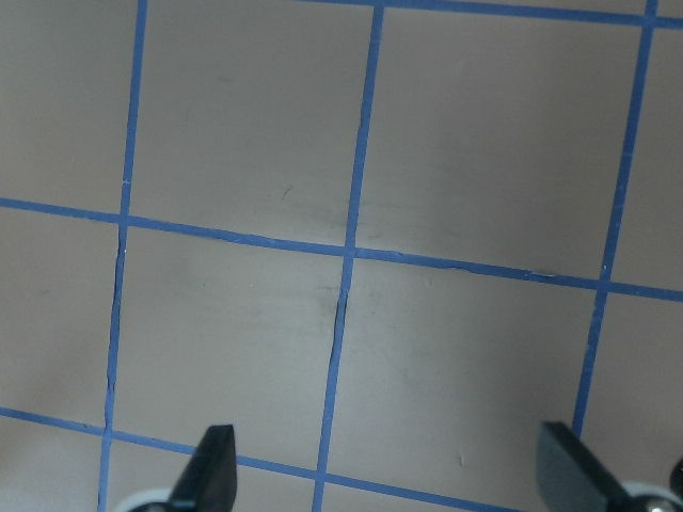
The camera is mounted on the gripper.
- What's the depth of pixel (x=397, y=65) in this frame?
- Depth: 46.7 cm.
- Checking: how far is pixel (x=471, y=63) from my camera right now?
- 45.8 cm from the camera.
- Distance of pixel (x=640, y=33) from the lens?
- Estimated at 43.6 cm.
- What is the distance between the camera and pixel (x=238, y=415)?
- Maybe 52.0 cm.
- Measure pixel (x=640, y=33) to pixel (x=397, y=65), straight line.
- 21.6 cm
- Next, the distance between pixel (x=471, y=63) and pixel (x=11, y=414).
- ~62.2 cm
